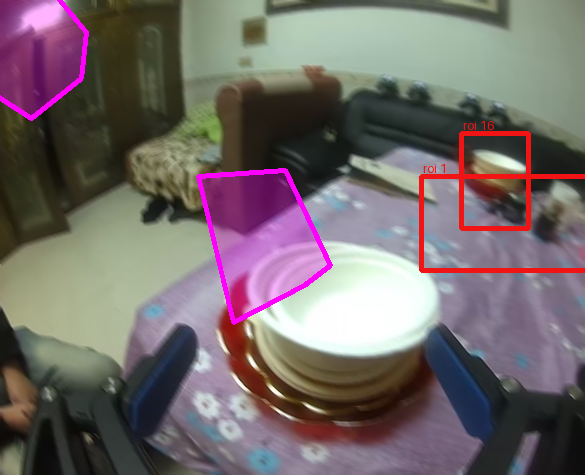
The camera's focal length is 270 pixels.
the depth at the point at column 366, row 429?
16.8 cm

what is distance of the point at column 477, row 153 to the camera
54.3 cm

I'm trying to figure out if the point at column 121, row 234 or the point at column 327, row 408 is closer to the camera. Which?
The point at column 327, row 408

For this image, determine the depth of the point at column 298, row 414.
15.6 cm

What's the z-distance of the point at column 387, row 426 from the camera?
16.9 cm

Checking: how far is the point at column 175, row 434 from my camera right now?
17.2 cm

